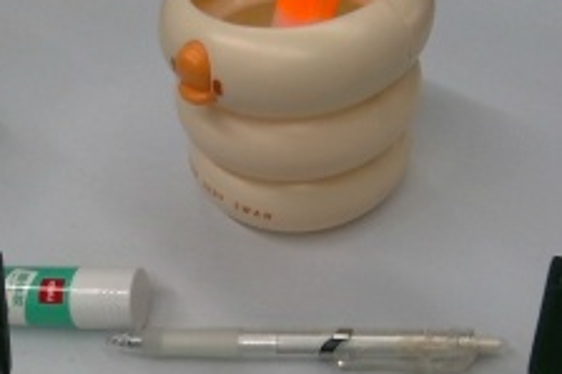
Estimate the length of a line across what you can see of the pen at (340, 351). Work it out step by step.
Real span ≈ 14.0 cm
Endpoints: (124, 351), (500, 351)
Span in pixels = 500 - 124 = 376 px
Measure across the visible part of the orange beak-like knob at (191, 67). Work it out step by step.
Real span ≈ 2.1 cm
Endpoints: (184, 45), (204, 105)
Span in pixels = √((204 - 184)² + (105 - 45)²) = 63 px
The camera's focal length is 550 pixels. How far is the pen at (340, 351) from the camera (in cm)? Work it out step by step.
Depth = focal length × real span / span in pixels = 550 × 14.0 / 376 = 20.5 cm
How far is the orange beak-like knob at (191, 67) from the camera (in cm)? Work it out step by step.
Depth = focal length × real span / span in pixels = 550 × 2.1 / 63 = 18.3 cm
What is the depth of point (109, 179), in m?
0.287
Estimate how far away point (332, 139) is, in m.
0.197
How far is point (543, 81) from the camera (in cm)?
28.1
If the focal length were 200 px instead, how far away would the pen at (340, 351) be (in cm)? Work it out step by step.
Depth = focal length × real span / span in pixels = 200 × 14.0 / 376 = 7.4 cm
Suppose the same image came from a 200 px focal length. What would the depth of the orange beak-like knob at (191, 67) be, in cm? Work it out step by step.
Depth = focal length × real span / span in pixels = 200 × 2.1 / 63 = 6.7 cm
